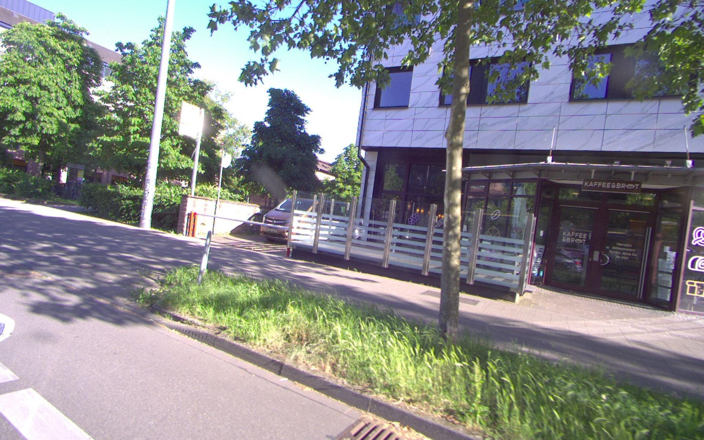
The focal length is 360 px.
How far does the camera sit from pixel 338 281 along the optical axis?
28.7ft

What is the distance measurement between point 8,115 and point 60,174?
30.5 meters

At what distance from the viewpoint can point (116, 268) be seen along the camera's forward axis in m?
7.38

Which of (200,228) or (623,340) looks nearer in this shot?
(623,340)

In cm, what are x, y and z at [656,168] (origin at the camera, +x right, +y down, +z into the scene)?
(739, -145, 882)

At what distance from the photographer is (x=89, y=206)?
1872 cm

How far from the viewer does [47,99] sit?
22.8 m

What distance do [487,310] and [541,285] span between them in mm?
4534

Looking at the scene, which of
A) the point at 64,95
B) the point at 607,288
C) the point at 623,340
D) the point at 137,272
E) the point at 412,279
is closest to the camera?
the point at 623,340

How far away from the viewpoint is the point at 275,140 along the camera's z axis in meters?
27.5

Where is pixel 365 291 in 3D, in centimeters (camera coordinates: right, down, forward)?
(26, 129, 785)

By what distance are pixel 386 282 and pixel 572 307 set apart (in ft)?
15.0

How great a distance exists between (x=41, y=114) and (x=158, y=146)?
13.1m

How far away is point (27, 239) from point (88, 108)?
64.1ft

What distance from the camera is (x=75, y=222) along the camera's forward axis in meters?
14.8

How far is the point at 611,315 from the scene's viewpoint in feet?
27.6

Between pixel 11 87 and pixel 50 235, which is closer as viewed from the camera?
pixel 50 235

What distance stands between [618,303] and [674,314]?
1.13 metres

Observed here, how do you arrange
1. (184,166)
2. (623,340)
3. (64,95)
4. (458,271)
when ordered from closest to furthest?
(458,271)
(623,340)
(184,166)
(64,95)

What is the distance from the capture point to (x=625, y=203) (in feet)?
39.9

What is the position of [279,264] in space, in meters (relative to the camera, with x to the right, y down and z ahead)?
(-2.11, 0.95, 10.26)

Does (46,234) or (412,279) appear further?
(46,234)

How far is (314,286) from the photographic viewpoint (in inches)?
304
